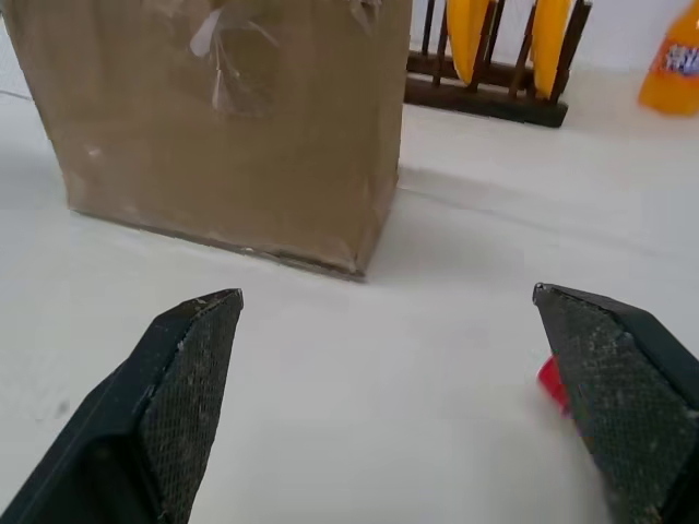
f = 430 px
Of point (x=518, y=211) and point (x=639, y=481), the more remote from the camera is point (x=518, y=211).
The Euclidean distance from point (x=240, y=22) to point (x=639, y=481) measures 19.2cm.
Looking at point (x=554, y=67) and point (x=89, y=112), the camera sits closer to point (x=89, y=112).
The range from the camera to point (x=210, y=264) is 23.5cm.
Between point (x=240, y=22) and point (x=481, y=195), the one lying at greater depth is point (x=481, y=195).
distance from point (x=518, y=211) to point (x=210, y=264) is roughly 19.7cm
